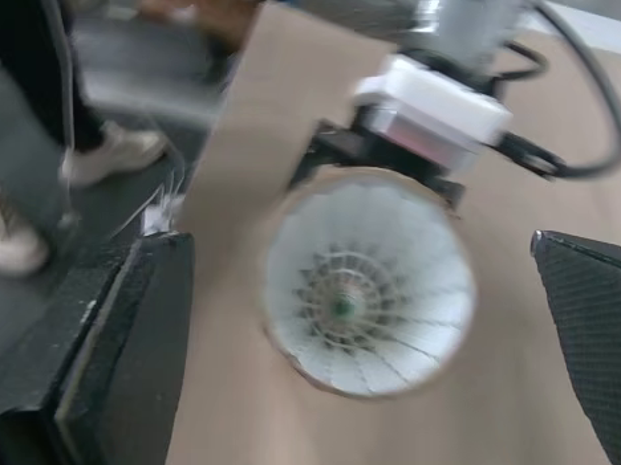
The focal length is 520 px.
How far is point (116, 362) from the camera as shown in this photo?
62 millimetres

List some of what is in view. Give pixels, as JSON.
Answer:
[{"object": "white shuttlecock", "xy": [364, 301]}]

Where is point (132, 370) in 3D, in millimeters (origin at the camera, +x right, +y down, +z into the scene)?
(-22, 17, 66)

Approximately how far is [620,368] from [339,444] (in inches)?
7.91

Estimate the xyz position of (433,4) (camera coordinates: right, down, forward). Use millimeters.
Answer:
(59, -110, 242)

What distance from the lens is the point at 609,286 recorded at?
79 millimetres

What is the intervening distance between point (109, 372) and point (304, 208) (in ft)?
0.380

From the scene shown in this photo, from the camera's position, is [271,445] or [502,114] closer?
[502,114]

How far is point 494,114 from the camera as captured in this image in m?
0.183

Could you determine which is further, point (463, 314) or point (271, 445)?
point (271, 445)

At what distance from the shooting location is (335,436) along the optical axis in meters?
0.259

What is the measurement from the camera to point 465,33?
0.242 metres

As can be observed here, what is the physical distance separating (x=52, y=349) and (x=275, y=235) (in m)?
0.108

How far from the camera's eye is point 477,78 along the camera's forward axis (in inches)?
9.80

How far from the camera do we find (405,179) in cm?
17.2

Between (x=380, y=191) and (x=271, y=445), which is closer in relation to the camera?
(x=380, y=191)

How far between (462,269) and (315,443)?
134mm

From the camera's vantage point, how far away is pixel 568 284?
0.092 meters
